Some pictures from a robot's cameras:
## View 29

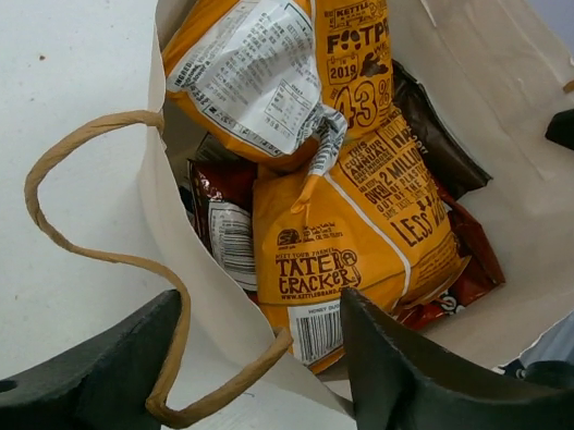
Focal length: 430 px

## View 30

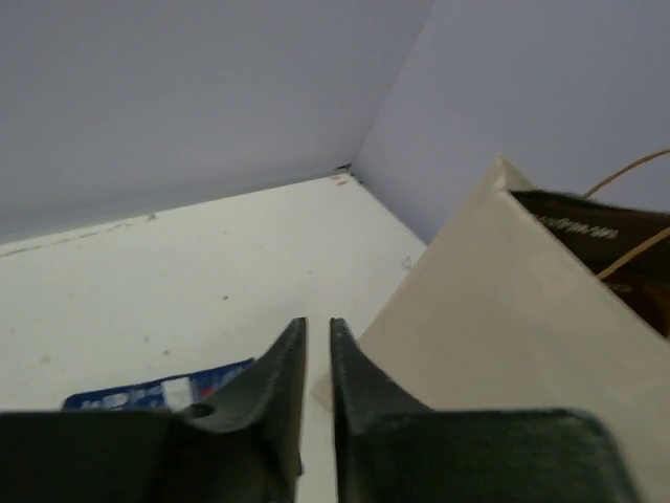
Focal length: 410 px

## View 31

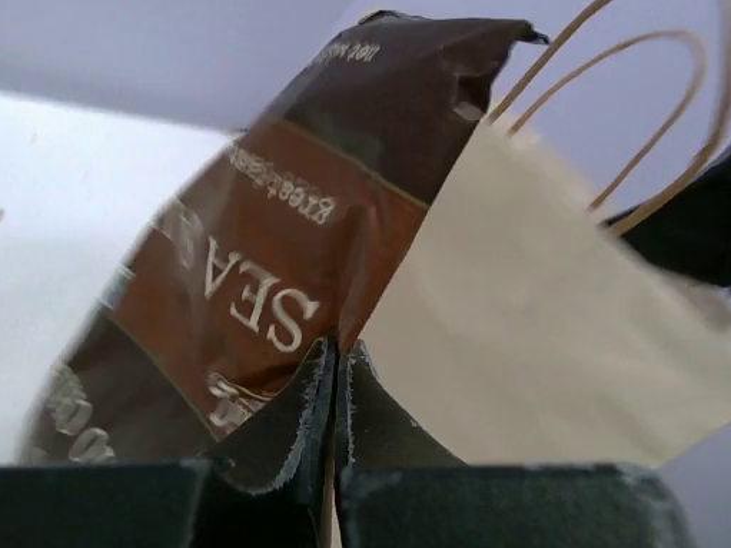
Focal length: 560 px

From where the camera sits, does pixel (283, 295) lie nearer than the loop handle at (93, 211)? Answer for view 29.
Yes
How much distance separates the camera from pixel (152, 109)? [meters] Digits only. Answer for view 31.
0.729
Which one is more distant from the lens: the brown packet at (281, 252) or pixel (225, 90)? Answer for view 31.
pixel (225, 90)
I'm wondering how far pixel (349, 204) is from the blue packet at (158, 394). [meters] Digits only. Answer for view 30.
0.500
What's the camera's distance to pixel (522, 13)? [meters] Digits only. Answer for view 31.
0.697
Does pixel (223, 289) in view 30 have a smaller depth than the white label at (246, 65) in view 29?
No
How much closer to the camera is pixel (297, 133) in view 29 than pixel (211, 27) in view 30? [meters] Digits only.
0.251
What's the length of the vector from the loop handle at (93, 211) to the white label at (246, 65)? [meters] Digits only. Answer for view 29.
0.270
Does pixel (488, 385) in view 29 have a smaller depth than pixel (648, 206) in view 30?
Yes
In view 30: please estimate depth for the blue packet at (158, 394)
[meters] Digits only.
0.407
